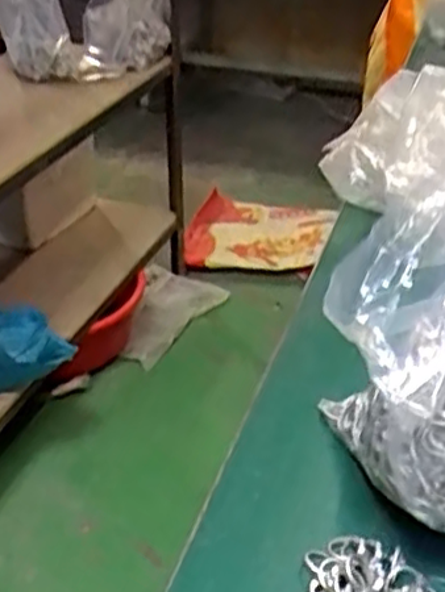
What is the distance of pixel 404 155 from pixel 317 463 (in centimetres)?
36.6

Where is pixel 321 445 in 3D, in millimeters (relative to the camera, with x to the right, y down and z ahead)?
(66, 99, 509)

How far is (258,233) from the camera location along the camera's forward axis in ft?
7.395

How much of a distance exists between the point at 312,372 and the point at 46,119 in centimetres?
111.6

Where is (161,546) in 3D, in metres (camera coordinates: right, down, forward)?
(-0.101, 0.415, 1.241)

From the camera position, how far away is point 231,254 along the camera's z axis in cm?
216.2

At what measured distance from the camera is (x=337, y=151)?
31.12 inches

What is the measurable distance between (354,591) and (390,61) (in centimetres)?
155.5

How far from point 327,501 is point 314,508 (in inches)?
0.44

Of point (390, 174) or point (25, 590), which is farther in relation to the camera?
point (25, 590)

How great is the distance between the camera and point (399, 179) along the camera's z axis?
0.734m

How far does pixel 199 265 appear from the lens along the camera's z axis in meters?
2.154

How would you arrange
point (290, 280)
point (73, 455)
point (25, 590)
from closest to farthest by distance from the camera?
1. point (25, 590)
2. point (73, 455)
3. point (290, 280)

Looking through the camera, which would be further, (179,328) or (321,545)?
(179,328)

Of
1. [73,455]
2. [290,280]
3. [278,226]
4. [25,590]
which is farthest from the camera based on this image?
[278,226]

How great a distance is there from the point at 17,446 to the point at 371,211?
3.469ft

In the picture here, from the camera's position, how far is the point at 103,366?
1741 mm

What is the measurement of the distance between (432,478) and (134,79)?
55.37 inches

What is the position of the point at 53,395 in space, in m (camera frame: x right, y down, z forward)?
(-0.367, 0.215, 1.637)

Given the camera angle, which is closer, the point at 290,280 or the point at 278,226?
the point at 290,280

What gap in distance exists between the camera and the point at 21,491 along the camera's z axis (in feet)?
4.844

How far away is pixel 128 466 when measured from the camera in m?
1.449

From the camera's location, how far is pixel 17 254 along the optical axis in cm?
177.6
